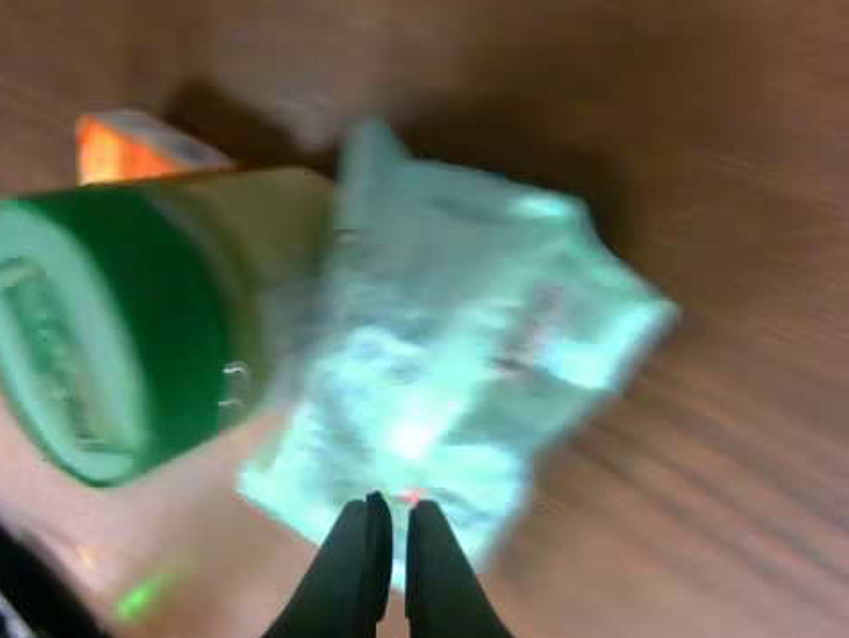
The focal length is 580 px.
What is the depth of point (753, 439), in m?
0.13
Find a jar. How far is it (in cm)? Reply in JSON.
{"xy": [142, 278], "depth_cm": 11.4}
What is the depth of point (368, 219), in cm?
13.2
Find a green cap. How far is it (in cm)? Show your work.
Location: (101, 321)
Opposite edges: (45, 194), (163, 461)
Size in pixels = sqrt((163 - 45)**2 + (461 - 194)**2) = 292 px
Physical size ~ 5.9 cm
Distance from the camera = focal length * physical size / size in pixels = 580 * 5.9 / 292 = 11.7 cm
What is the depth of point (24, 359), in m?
0.13
